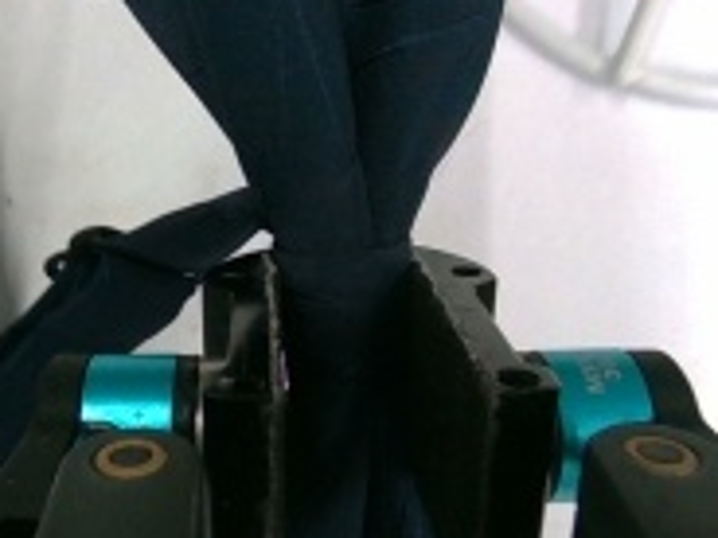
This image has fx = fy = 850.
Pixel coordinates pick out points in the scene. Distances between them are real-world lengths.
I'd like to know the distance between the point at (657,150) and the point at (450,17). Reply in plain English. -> The point at (657,150) and the point at (450,17) are 132 millimeters apart.
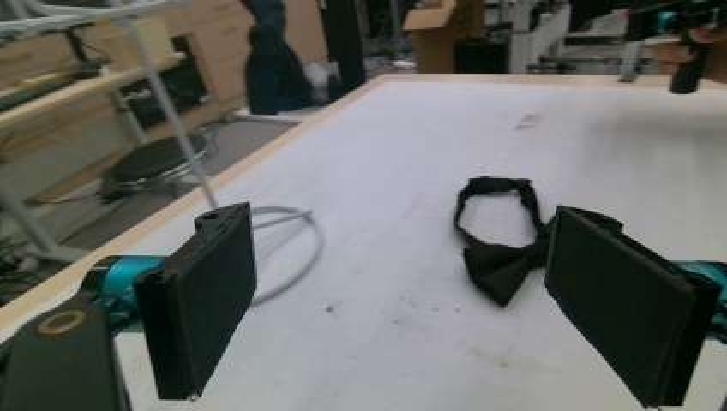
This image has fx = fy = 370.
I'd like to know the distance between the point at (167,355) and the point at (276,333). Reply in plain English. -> The point at (167,355) and the point at (276,333) are 211 millimeters apart.
